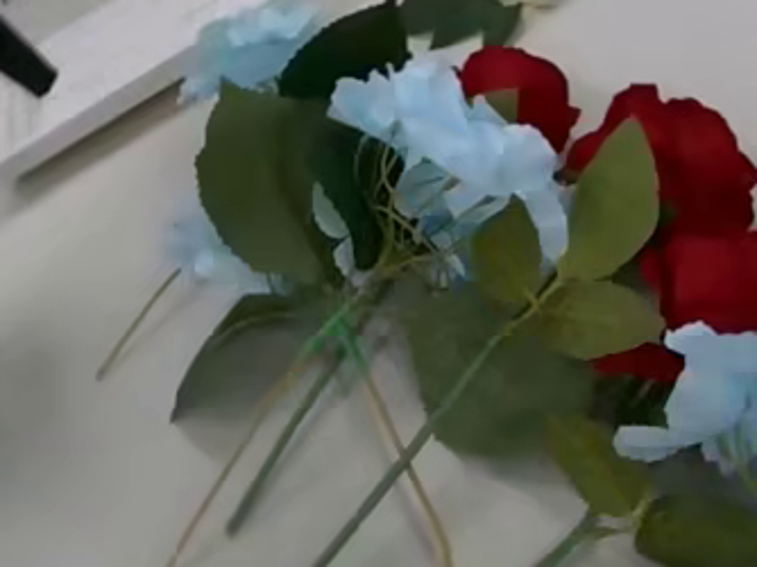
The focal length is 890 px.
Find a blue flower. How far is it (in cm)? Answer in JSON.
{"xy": [454, 155], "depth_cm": 39.1}
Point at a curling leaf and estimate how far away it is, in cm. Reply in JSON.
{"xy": [617, 205], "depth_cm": 38.2}
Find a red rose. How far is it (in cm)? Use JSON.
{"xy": [540, 94], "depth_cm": 47.8}
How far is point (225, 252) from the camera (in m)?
0.48
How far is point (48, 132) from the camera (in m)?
0.74
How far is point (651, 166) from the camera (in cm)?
37.9
